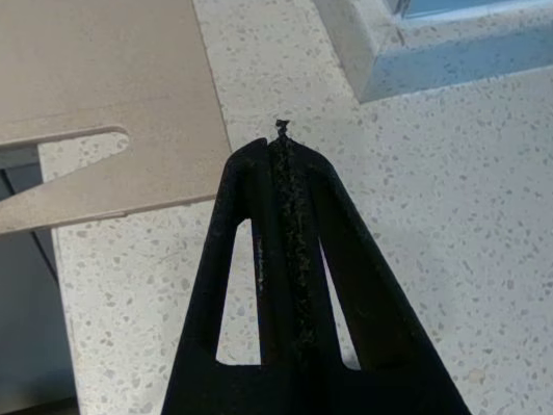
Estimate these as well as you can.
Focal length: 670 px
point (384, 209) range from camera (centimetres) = 34.8
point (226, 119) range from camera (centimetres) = 36.1
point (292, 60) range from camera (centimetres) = 38.2
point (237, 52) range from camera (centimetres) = 38.1
